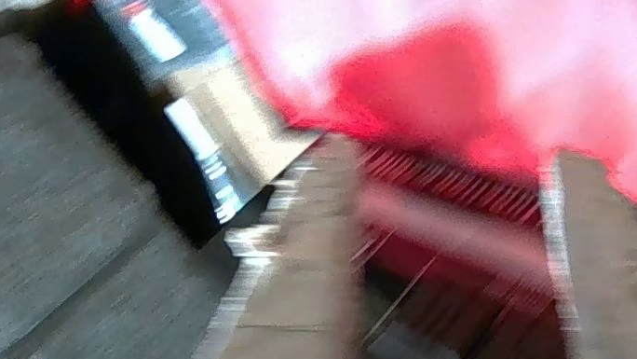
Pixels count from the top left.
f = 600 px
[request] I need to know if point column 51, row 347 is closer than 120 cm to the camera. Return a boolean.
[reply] True
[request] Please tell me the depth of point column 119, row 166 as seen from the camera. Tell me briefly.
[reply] Looks like 69 cm.
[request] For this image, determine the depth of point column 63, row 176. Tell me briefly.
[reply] It's roughly 66 cm from the lens.
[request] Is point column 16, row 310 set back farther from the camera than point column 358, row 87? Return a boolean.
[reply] True
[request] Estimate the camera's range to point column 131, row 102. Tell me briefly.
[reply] Somewhere near 74 cm.
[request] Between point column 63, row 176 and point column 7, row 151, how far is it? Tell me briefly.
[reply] Around 5 cm, point to point.
